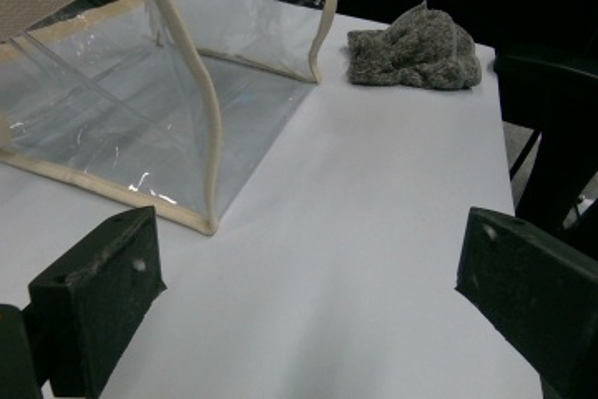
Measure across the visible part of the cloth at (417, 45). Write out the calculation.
True size: about 15.4 cm
Edge pixels: (348, 45), (474, 45)
Size in pixels = 474 - 348 = 126 px
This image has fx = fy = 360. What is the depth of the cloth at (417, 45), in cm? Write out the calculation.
Depth = focal length * true size / size in pixels = 360 * 15.4 / 126 = 44.0 cm
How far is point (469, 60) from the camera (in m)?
0.427
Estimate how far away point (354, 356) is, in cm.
19.2
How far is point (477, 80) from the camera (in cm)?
42.4
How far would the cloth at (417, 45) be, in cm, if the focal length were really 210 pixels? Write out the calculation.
Depth = focal length * true size / size in pixels = 210 * 15.4 / 126 = 25.7 cm
